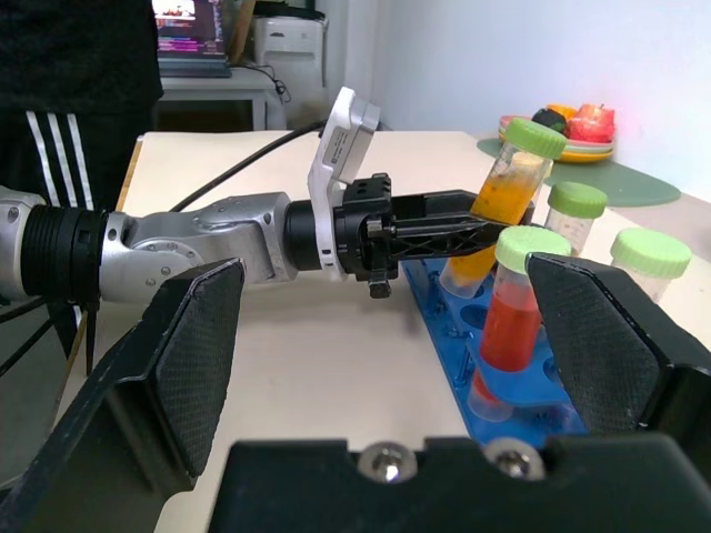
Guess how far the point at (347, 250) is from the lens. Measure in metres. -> 0.248 m
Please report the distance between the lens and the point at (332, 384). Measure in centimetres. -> 27.6 cm
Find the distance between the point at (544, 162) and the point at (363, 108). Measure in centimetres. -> 9.8 cm
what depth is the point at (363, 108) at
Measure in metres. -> 0.235 m
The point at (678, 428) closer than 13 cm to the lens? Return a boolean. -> True
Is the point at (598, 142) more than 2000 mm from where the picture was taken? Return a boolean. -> False
